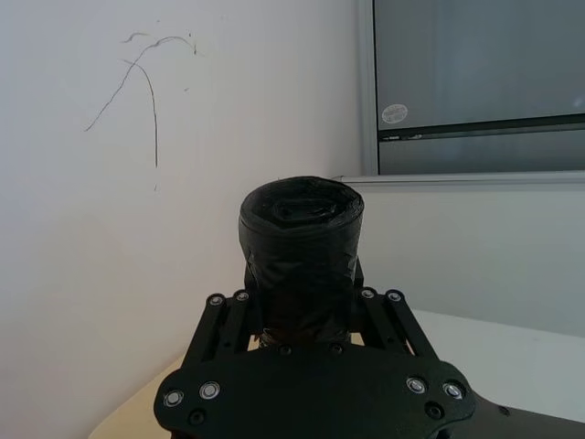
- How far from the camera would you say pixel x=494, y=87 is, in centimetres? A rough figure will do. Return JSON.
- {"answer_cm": 96}
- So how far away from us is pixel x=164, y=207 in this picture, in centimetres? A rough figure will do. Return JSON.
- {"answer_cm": 41}
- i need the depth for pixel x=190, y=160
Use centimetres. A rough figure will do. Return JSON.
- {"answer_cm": 43}
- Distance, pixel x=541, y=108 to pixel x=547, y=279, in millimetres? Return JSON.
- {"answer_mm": 495}
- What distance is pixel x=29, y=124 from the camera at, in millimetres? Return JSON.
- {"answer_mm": 267}
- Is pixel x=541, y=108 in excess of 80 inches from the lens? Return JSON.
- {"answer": false}
